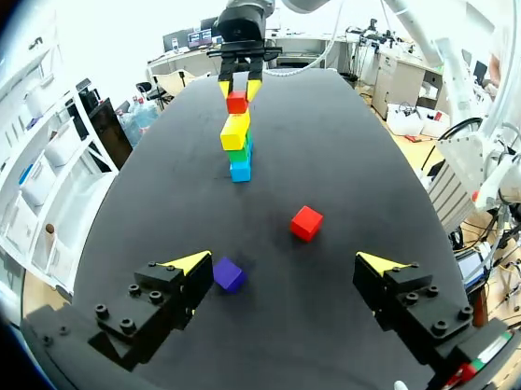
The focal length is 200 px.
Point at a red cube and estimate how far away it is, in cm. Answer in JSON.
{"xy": [305, 225], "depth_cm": 24.6}
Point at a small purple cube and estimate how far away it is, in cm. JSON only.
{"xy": [229, 276], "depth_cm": 20.2}
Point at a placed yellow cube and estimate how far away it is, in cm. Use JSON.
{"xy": [232, 136], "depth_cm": 28.4}
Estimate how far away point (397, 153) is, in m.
0.384
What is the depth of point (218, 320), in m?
0.187
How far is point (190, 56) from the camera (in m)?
2.313
